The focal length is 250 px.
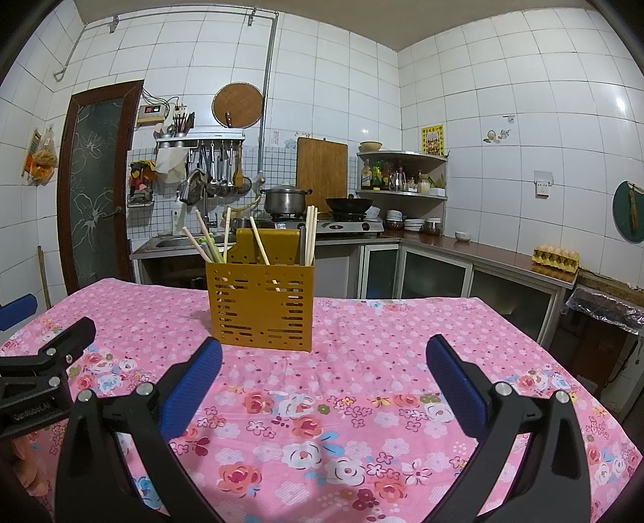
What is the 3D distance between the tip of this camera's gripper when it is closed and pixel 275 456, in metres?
0.152

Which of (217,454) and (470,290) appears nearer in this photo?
(217,454)

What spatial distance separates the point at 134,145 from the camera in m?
1.135

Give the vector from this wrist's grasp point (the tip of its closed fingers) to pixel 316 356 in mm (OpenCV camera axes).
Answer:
(-10, 94, 207)

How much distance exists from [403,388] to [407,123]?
2.378 metres

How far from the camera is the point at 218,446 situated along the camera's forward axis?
171 millimetres

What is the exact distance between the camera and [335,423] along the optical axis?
0.219 m

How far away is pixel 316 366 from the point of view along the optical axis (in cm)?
31.4

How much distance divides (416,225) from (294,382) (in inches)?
74.58

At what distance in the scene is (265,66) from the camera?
4.524 feet

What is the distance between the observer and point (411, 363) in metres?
0.321

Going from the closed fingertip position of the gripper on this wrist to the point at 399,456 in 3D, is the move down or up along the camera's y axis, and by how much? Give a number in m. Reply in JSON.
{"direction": "down", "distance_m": 0.143}

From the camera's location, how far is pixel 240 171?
1.470 meters

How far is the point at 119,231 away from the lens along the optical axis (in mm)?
1236

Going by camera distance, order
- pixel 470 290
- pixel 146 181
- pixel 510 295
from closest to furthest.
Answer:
pixel 510 295
pixel 470 290
pixel 146 181

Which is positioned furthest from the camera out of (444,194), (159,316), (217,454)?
(444,194)

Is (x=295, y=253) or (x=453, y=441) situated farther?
(x=295, y=253)

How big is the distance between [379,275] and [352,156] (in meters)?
1.030

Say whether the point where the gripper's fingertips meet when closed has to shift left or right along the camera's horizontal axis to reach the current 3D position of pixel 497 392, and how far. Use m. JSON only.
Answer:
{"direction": "right", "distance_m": 0.054}

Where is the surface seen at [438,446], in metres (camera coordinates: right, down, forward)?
(0.114, 0.181, 0.176)

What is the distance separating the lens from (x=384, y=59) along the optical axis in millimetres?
1797

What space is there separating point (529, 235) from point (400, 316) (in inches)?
55.60

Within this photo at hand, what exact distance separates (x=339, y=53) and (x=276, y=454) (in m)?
2.482

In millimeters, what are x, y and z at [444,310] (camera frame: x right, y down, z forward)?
(266, 101, 490)

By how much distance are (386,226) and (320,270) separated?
2.996 feet

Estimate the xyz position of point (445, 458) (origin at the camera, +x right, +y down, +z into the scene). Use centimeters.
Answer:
(11.7, 18.5, 16.0)

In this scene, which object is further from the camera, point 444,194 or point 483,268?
point 444,194
